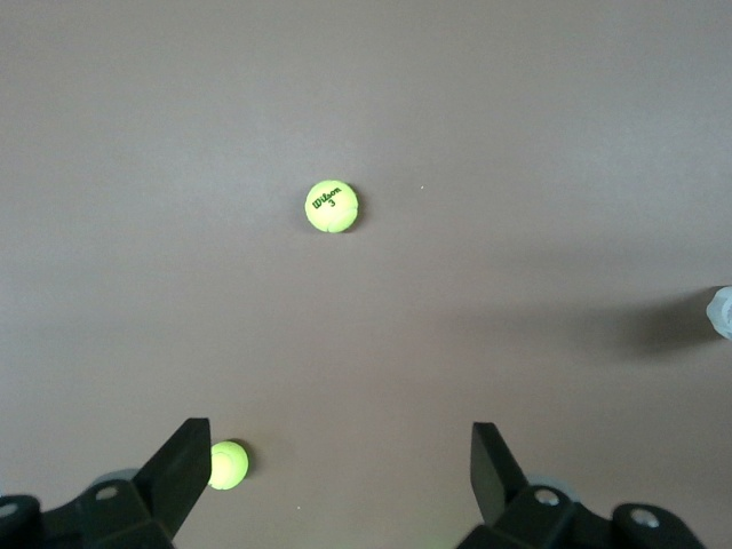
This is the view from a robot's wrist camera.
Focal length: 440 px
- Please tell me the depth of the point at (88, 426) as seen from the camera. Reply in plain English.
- The point at (88, 426) sits about 71.7 cm away.
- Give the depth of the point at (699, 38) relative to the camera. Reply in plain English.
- It's 54.6 cm away.
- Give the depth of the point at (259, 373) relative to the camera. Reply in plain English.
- I'd say 67.3 cm.
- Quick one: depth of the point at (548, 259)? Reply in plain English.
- I'd estimate 60.6 cm.
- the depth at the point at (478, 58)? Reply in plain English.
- I'd estimate 57.4 cm.
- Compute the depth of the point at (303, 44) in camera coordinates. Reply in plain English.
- About 59.1 cm.
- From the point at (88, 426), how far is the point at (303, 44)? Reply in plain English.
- About 67.9 cm apart.
